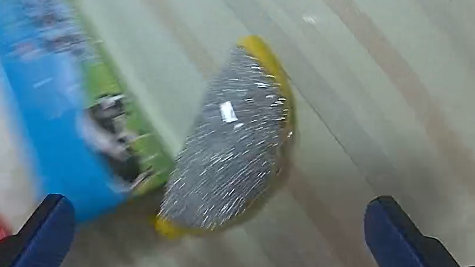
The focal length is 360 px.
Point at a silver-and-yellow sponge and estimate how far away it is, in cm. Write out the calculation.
Pixel: (233, 149)
Edges: (197, 235), (279, 61)
Apparent span = √((279 − 197)² + (235 − 61)²) = 192 px
Actual span ≈ 10.2 cm
Depth = focal length × actual span ÷ apparent span = 360 × 10.2 ÷ 192 = 19.1 cm
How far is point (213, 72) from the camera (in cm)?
20.0
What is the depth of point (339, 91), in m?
0.176
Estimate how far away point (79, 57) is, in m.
0.202
